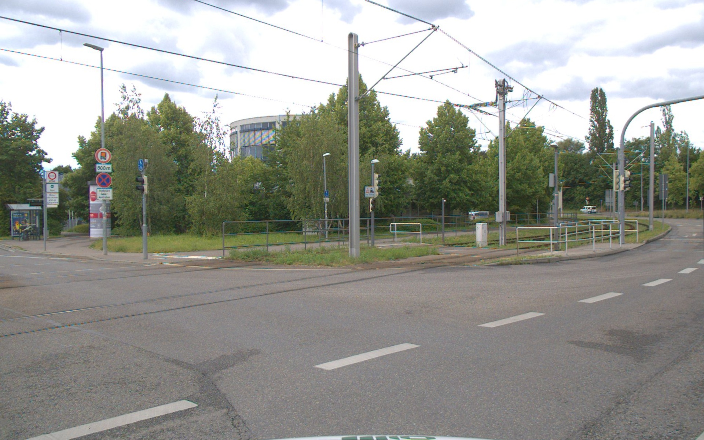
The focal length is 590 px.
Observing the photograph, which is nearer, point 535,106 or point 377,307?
point 377,307

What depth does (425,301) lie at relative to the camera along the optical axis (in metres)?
10.6

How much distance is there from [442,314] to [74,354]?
5213 mm

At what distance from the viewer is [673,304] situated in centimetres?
982

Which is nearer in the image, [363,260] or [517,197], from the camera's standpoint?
[363,260]

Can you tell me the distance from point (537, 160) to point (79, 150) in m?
46.8

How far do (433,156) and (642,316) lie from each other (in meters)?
45.5

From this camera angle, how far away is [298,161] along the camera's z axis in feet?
120

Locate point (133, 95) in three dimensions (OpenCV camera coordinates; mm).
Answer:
(-15148, -7785, 40035)

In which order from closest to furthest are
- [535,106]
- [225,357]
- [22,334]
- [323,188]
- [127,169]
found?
1. [225,357]
2. [22,334]
3. [535,106]
4. [323,188]
5. [127,169]

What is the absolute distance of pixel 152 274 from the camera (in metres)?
17.1

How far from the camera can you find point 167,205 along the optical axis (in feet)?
134

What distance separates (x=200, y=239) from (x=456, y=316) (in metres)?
25.2

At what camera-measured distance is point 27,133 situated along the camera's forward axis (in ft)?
171

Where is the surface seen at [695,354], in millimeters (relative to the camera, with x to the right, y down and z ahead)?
(3725, 1453, 6532)

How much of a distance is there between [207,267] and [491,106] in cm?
1837

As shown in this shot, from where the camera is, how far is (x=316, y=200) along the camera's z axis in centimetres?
3622

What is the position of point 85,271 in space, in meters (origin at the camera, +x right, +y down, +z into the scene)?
(-8.28, 1.59, 18.05)

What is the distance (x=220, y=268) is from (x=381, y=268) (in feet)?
16.9

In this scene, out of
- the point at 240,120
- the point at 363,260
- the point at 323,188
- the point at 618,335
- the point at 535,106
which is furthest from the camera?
the point at 240,120

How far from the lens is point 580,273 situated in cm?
1496

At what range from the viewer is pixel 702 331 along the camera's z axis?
7.74 metres
